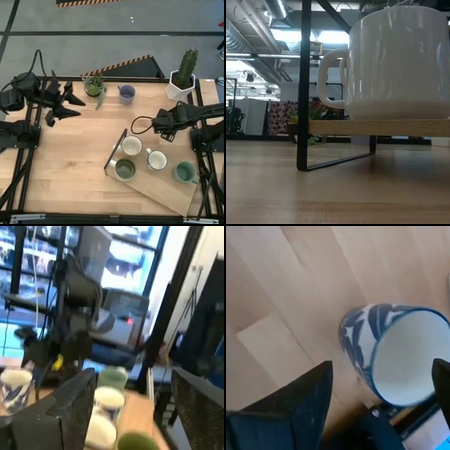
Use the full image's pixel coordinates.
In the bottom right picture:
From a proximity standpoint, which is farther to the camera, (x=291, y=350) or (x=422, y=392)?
(x=291, y=350)

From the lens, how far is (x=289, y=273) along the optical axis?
215 millimetres

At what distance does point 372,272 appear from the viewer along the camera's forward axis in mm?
241

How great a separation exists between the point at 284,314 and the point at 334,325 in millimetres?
56

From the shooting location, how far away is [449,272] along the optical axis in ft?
0.91

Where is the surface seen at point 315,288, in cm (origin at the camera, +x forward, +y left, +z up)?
(22.6, 2.3, 5.4)

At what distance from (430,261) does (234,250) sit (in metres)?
0.23

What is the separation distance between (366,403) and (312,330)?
0.427ft

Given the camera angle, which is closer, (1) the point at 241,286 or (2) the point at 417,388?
(2) the point at 417,388

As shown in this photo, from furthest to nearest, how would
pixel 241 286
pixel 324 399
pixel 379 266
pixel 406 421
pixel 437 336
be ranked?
pixel 406 421 > pixel 379 266 > pixel 241 286 > pixel 437 336 > pixel 324 399

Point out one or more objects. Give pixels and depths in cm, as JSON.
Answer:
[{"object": "blue-patterned white mug", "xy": [397, 353], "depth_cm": 14.9}]

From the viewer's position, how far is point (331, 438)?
27.3 centimetres

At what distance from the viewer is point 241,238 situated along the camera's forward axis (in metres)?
0.20

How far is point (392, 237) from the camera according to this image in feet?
0.78

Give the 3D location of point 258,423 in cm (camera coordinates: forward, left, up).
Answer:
(4.4, 1.6, -1.8)

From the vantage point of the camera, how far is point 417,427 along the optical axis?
0.965 ft

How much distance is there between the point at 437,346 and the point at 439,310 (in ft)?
0.51

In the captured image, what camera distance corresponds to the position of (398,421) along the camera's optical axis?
29.5 cm
